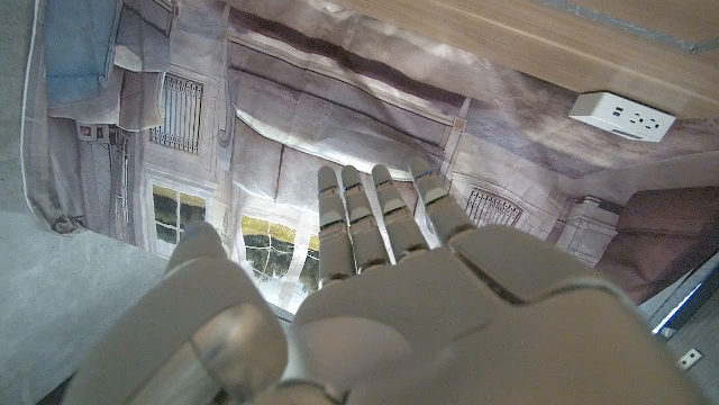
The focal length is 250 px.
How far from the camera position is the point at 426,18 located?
0.465 metres

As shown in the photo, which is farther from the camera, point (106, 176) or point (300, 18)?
point (106, 176)

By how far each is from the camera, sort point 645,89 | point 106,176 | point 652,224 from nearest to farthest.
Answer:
1. point 645,89
2. point 652,224
3. point 106,176

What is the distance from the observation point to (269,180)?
25.33 inches

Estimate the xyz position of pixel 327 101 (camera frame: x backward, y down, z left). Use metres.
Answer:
(-0.583, -0.226, 0.061)

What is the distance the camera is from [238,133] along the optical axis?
25.16 inches

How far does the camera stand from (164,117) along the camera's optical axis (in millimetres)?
708

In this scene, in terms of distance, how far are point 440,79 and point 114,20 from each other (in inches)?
34.14

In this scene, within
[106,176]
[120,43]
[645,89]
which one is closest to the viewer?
[645,89]

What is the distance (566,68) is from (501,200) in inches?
11.14

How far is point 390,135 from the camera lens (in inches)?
23.94

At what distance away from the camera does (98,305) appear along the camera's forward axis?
111.3cm

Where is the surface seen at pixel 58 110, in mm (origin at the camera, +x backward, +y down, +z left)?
(-716, -254, 838)

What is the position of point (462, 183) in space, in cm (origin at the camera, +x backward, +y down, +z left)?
(-64.2, -5.7, -27.6)

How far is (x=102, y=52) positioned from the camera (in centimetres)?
69.6

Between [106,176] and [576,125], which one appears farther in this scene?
[106,176]

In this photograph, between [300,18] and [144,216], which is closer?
[300,18]

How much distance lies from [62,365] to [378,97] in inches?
62.35

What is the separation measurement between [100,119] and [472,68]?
1033 mm

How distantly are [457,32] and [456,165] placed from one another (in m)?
0.271

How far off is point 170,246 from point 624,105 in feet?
4.029

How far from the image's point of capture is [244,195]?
0.671 meters

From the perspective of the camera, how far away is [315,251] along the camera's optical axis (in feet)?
2.586
